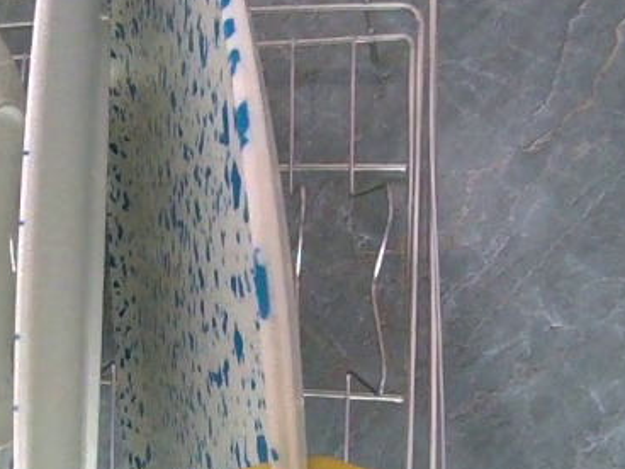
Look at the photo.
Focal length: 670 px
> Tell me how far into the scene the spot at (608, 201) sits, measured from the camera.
32.2 centimetres
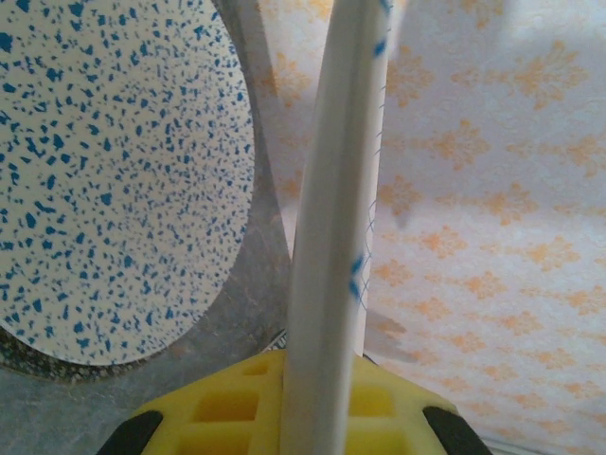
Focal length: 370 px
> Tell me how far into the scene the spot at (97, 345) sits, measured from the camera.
20.6 centimetres
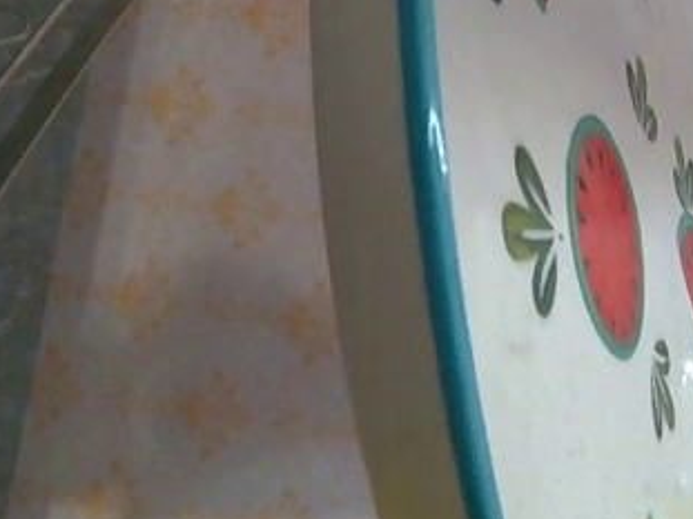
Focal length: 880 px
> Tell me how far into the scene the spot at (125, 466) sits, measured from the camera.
62.6 centimetres
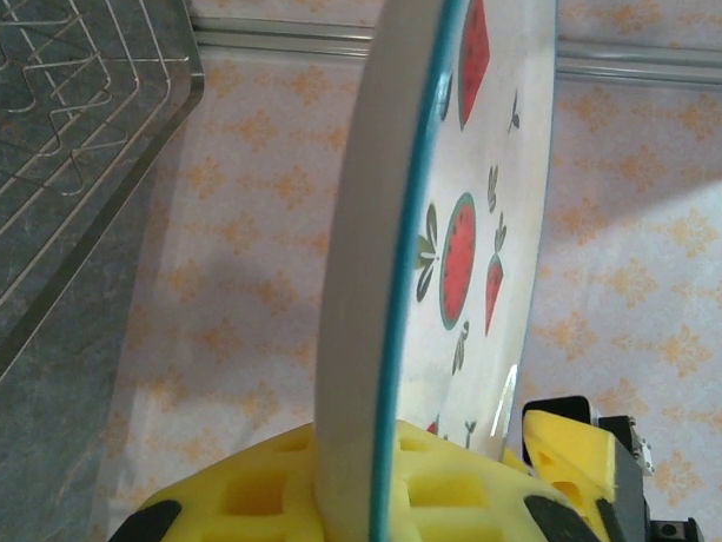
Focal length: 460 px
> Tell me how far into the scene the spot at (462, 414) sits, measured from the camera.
17.3 centimetres
